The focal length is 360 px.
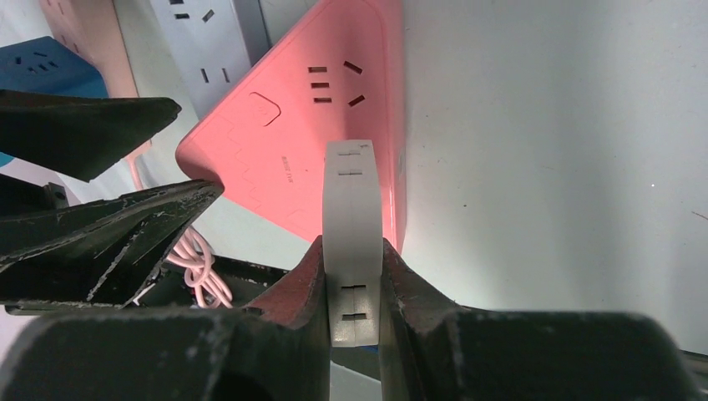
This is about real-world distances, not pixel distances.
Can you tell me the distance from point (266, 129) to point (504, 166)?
109mm

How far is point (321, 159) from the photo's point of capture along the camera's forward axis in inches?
6.55

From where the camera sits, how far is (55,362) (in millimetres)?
31

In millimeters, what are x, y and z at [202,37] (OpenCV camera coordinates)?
(-75, -80, 174)

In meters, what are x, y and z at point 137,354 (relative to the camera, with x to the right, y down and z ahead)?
(-0.020, 0.014, 0.032)

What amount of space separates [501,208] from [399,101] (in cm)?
7.5

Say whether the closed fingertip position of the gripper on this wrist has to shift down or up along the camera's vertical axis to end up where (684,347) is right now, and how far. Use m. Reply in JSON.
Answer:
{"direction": "down", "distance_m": 0.052}

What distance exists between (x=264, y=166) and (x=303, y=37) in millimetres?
68

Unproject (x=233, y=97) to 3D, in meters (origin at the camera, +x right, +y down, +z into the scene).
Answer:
(-0.053, -0.045, 0.154)

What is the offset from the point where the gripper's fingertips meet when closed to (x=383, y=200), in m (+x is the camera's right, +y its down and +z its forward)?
(0.013, -0.018, 0.020)

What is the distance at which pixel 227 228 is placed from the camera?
370mm

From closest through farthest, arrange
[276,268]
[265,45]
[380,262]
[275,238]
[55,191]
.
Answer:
1. [380,262]
2. [265,45]
3. [55,191]
4. [275,238]
5. [276,268]

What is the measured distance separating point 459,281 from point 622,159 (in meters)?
0.120

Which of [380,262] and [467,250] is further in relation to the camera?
[467,250]

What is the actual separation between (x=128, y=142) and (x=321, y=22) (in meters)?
0.157

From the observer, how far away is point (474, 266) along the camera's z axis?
0.212 m

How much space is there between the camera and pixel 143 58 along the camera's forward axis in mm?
265

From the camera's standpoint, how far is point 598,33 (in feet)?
0.382

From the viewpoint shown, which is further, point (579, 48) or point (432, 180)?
point (432, 180)

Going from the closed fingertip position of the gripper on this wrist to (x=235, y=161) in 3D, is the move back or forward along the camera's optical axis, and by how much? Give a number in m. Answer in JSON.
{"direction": "forward", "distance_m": 0.027}

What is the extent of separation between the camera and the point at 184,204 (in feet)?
0.587

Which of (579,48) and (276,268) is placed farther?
(276,268)

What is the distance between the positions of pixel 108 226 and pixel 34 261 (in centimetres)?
3.0

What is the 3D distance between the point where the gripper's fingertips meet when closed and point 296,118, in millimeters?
59

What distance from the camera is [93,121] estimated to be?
0.637 feet

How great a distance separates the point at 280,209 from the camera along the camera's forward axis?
19.6cm

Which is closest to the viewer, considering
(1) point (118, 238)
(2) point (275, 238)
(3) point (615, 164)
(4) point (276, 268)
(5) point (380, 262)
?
(5) point (380, 262)
